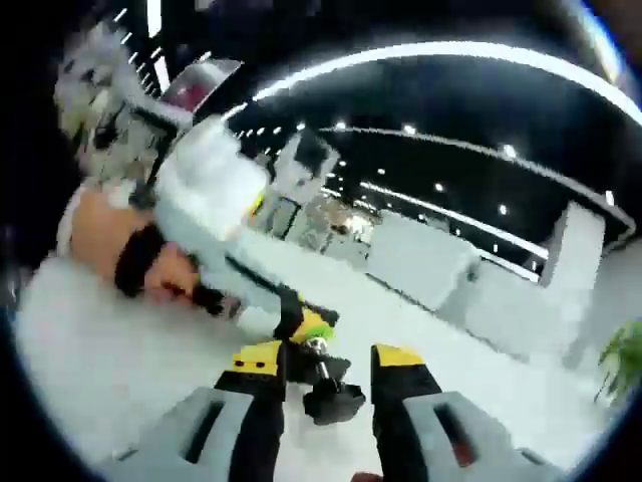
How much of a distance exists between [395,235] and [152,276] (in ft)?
2.588

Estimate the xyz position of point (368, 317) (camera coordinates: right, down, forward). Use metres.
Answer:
(0.062, 0.122, 0.318)

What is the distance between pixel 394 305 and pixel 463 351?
0.633ft

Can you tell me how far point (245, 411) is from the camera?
4.7 cm

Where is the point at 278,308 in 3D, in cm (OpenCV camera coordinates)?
(-3.6, 4.8, 14.1)

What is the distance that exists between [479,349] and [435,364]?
168mm

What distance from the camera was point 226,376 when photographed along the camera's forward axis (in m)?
0.067

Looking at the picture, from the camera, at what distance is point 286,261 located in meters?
0.467

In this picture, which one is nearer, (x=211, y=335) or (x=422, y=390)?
(x=422, y=390)

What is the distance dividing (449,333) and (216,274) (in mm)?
412

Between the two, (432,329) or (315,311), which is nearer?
(315,311)

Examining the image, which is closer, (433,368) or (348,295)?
(433,368)

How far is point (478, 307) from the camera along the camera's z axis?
541mm

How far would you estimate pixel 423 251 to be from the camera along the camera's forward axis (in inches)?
27.74

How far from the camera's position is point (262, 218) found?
2.068m

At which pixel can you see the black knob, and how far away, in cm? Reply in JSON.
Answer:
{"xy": [333, 400], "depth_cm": 9.2}

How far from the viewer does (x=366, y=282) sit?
1.872ft

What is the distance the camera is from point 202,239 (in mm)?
120
